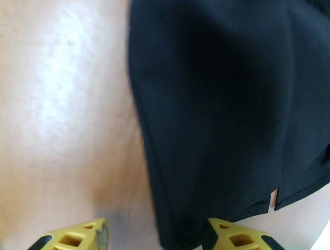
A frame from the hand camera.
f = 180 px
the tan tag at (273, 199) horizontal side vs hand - right
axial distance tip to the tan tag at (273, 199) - 0.032 metres
